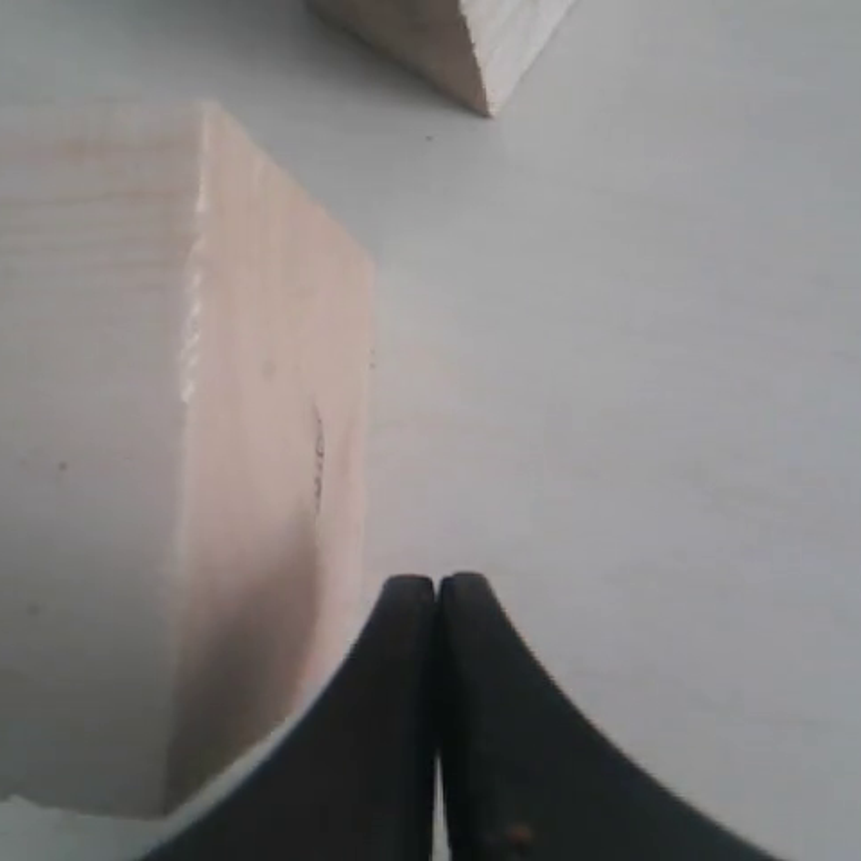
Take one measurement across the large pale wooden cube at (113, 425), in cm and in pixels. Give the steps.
Real span ≈ 7.2 cm
Edge pixels: (113, 104), (113, 813)
Span in pixels = 813 − 104 = 709 px
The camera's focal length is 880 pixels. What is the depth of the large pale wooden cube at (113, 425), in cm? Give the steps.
Depth = focal length × real span ÷ span in pixels = 880 × 7.2 ÷ 709 = 8.9 cm
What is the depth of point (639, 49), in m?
0.174
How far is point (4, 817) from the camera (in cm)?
18.5
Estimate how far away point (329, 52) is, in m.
0.186
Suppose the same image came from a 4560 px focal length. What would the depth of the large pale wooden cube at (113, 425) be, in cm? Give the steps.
Depth = focal length × real span ÷ span in pixels = 4560 × 7.2 ÷ 709 = 46.3 cm
